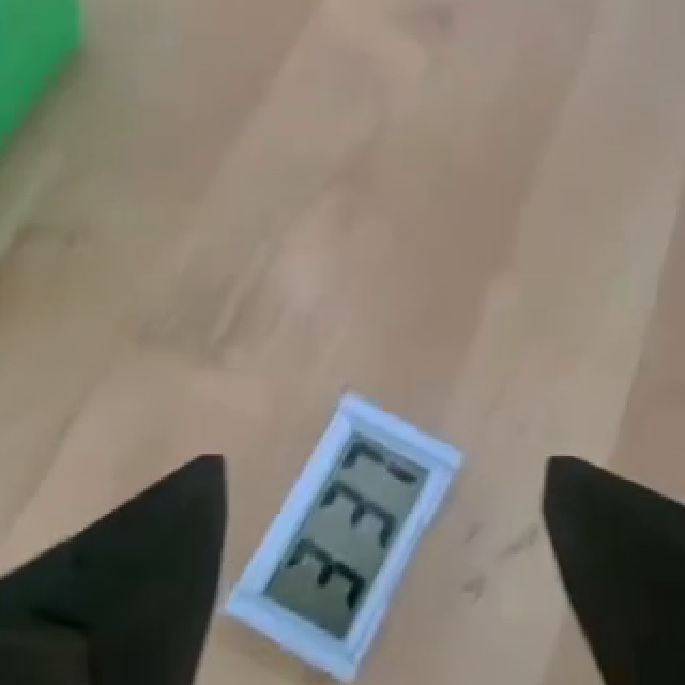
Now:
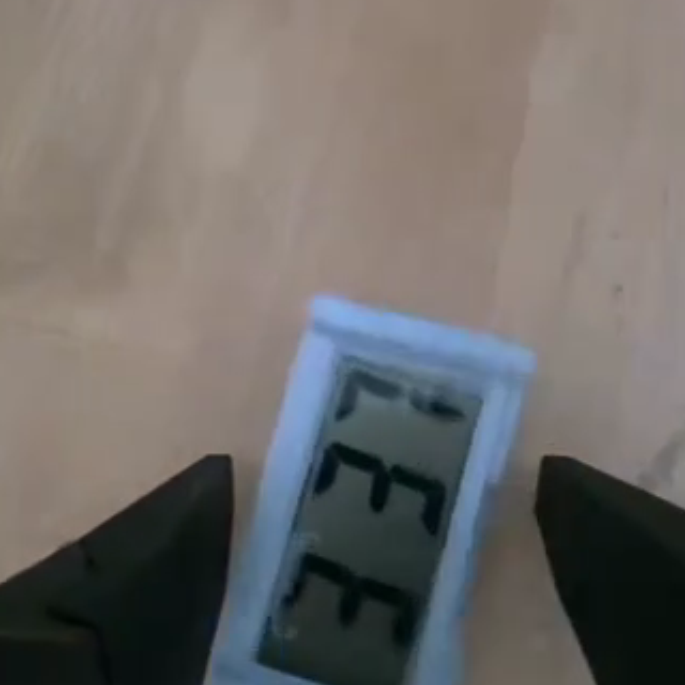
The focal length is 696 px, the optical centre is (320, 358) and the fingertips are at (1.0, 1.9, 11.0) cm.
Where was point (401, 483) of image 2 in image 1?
[371, 512]
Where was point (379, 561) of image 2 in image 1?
[348, 554]
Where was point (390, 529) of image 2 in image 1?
[359, 538]
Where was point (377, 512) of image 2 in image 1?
[353, 526]
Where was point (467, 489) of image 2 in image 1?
[409, 520]
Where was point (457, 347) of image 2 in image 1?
[420, 441]
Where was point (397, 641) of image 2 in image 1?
[348, 602]
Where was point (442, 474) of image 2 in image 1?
[396, 512]
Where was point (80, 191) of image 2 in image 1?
[210, 298]
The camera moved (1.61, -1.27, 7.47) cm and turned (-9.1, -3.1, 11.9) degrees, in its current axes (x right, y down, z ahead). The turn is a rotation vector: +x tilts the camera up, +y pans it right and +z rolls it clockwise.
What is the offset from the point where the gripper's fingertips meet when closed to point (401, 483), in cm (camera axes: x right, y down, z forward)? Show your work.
Match in image 1: (371, 512)
Lens distortion: small
Without the rotation = (371, 512) rotated by (9.1, 3.1, -11.9) degrees = (426, 383)
Disparity in y = 383 − 483 = -100 px
Pixels from centre = 383 − 358 = 25 px
Depth = (focal length × move down − pixels from centre × move ahead) ÷ disparity = (696 × (-1.27) − 25 × 7.47) ÷ (-100) = (-883.92 − 186.75) ÷ (-100) = -1070.67 ÷ (-100) = 10.7 cm
Right of the camera = (x − centre x) × depth ÷ focal length = (401 − 320) × 10.7 ÷ 696 = 1.2 cm
Down from the camera = (y − centre y) × depth ÷ focal length = (483 − 358) × 10.7 ÷ 696 = 1.9 cm
Offset = (right, down, depth) − fingertips = (1.2, 1.9, 10.7) − (1.0, 1.9, 11.0) = (0.2, 0.0, -0.3) cm
Between the fingers? yes
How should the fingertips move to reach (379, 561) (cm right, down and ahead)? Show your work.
Match in image 1: (348, 554)
Lens distortion: small
Without the rotation = (348, 554) rotated by (9.1, 3.1, -11.9) degrees = (412, 427)
Disparity in y = 427 − 561 = -134 px
Pixels from centre = 427 − 358 = 69 px
Depth = (focal length × move down − pixels from centre × move ahead) ÷ disparity = (696 × (-1.27) − 69 × 7.47) ÷ (-134) = (-883.92 − 515.43) ÷ (-134) = -1399.35 ÷ (-134) = 10.4 cm
Right of the camera = (x − centre x) × depth ÷ focal length = (379 − 320) × 10.4 ÷ 696 = 0.9 cm
Down from the camera = (y − centre y) × depth ÷ focal length = (561 − 358) × 10.4 ÷ 696 = 3.0 cm
Offset = (right, down, depth) − fingertips = (0.9, 3.0, 10.4) − (1.0, 1.9, 11.0) = (-0.1, 1.1, -0.6) cm
Between the fingers? yes
